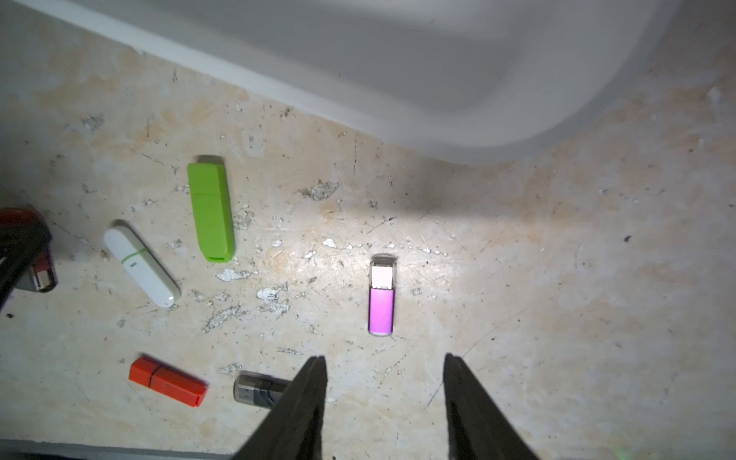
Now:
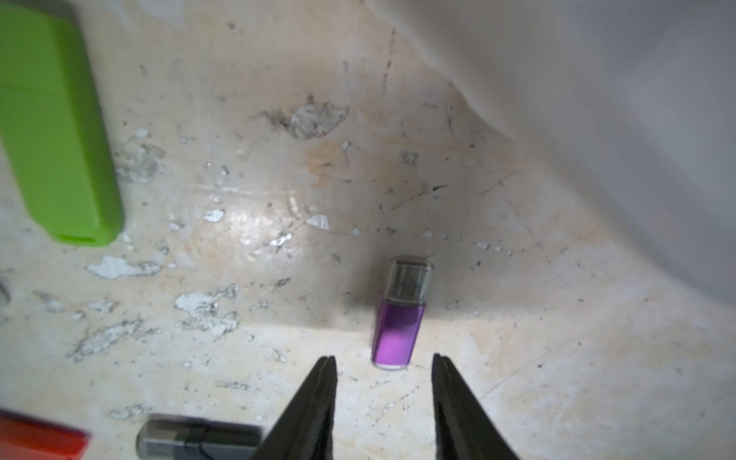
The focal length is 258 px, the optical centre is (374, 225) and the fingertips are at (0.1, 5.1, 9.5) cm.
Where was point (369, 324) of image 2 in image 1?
[365, 306]
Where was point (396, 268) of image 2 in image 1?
[375, 268]
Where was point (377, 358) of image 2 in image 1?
[371, 330]
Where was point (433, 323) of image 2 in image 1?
[406, 305]
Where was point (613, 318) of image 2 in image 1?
[538, 299]
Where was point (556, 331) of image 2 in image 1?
[496, 310]
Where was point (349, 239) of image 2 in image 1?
[347, 251]
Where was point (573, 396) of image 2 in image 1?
[530, 368]
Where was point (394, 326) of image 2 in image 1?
[378, 307]
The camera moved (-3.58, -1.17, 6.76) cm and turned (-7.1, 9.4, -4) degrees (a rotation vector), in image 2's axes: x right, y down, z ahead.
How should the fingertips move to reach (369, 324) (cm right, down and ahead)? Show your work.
In image 1: (365, 306)
Lens distortion: small
With the camera's turn undone = (365, 306) rotated by (7.1, -9.4, 4) degrees = (318, 271)
Shift in y = 271 - 324 = -53 px
Pixels from centre = 271 - 225 = 46 px
Depth = (focal length · move down - pixels from centre · move ahead) / shift = (258 · (-1.17) - 46 · 6.76) / (-53) = (-301.86 - 310.96) / (-53) = -612.82 / (-53) = 11.6 cm
Right of the camera ≈ -0.2 cm
Down from the camera ≈ 4.2 cm
From the fingertips = (right, down, depth) - fingertips = (-0.2, 4.2, 11.6) - (0.1, 5.1, 9.5) = (-0.3, -0.9, 2.1) cm
If I closed now, would that point be between the fingertips? no
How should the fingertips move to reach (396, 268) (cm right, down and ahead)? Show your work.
In image 1: (375, 268)
Lens distortion: small
With the camera's turn undone = (375, 268) rotated by (7.1, -9.4, 4) degrees = (331, 234)
Shift in x = 331 - 396 = -65 px
Pixels from centre = 331 - 374 = -43 px
Depth = (focal length · move right - pixels from centre · move ahead) / shift = (258 · (-3.58) - (-43) · 6.76) / (-65) = (-923.64 - (-290.68)) / (-65) = -632.96 / (-65) = 9.7 cm
Right of the camera = (x - centre x) · depth / focal length = (396 - 374) · 9.7 / 258 = 0.8 cm
Down from the camera = (y - centre y) · depth / focal length = (268 - 225) · 9.7 / 258 = 1.6 cm
From the fingertips = (right, down, depth) - fingertips = (0.8, 1.6, 9.7) - (0.1, 5.1, 9.5) = (0.7, -3.5, 0.2) cm
If I closed now, would that point be between the fingertips? no
